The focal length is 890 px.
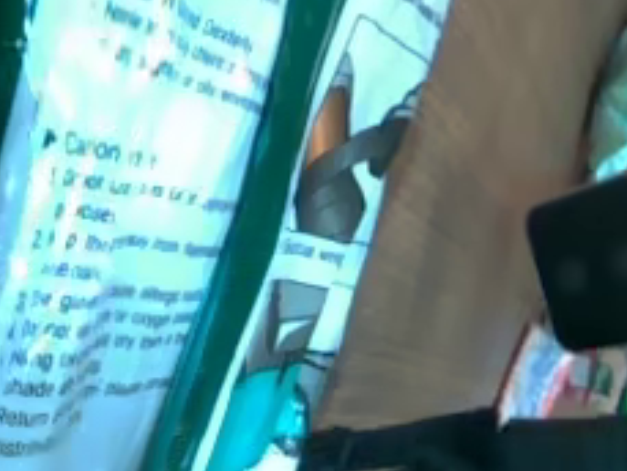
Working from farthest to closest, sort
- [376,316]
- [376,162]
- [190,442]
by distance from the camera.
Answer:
[376,316]
[376,162]
[190,442]

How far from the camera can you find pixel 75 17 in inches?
3.79

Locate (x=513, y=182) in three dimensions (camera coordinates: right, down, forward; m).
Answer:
(0.085, -0.025, 0.421)

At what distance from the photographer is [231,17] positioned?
12.2 centimetres

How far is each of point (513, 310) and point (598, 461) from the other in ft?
1.225

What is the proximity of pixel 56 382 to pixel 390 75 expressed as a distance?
93 mm

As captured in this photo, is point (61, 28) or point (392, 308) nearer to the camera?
point (61, 28)

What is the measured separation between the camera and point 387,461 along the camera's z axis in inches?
9.34

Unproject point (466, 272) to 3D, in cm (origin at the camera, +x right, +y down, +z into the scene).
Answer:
(6.0, 1.4, 38.8)

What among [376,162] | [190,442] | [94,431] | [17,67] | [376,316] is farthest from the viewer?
[376,316]

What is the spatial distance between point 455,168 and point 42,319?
231mm

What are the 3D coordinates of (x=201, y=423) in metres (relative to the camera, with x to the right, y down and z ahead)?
(-0.019, 0.032, 0.152)

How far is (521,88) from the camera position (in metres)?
0.380

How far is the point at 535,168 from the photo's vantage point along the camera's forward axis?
0.459 meters

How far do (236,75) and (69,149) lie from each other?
3.5 cm

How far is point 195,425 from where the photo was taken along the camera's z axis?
0.150 metres

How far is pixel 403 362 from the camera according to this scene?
0.335m

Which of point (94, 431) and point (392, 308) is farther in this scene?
point (392, 308)

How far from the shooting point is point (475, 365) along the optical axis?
463mm

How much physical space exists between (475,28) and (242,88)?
0.575 feet

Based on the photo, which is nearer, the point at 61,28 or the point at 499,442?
the point at 61,28

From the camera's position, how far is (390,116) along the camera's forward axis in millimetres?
182

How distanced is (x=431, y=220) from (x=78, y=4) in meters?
0.222
